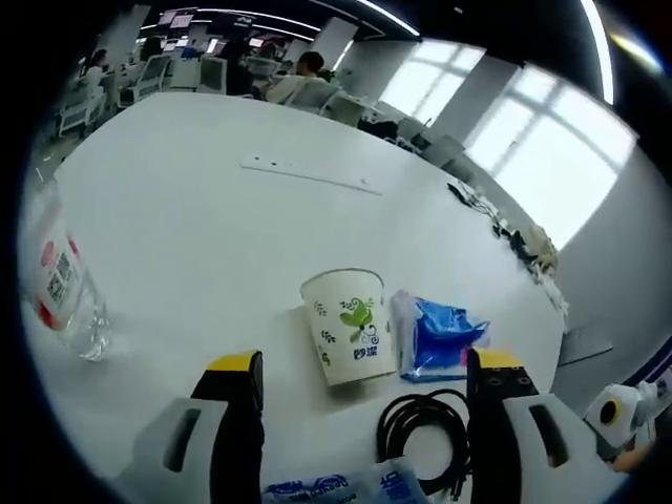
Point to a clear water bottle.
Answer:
(63,289)

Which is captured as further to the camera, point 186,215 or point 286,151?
point 286,151

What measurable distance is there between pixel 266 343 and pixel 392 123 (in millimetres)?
2614

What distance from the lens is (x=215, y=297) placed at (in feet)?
0.53

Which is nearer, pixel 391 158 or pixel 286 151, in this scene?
pixel 286 151

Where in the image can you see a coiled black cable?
(425,432)

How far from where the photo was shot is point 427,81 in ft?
8.72

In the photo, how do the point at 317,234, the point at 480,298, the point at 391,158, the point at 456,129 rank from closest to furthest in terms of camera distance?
the point at 317,234 < the point at 480,298 < the point at 391,158 < the point at 456,129

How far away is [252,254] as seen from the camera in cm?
21.1

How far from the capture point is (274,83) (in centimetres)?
138.7

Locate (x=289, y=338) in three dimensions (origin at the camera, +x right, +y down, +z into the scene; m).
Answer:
(-0.058, 0.067, 0.174)

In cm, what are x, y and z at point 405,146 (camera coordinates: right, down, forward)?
(52.0, -122.6, 215.9)

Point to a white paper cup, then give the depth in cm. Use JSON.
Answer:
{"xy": [348, 326], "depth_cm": 14.6}

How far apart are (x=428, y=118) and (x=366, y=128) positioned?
1266mm

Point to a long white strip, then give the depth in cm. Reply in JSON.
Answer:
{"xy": [309, 175], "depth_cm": 37.6}

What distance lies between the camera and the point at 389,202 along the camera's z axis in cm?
46.1

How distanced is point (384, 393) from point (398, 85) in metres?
4.52

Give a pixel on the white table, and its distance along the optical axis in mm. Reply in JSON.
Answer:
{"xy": [210, 230], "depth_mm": 201}

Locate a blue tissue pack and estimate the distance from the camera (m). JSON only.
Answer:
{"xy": [435, 338], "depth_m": 0.219}

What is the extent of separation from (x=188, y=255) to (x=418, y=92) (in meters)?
4.01

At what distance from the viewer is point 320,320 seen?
0.15 meters

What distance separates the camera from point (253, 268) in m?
0.20

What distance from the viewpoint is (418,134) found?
91.43 inches
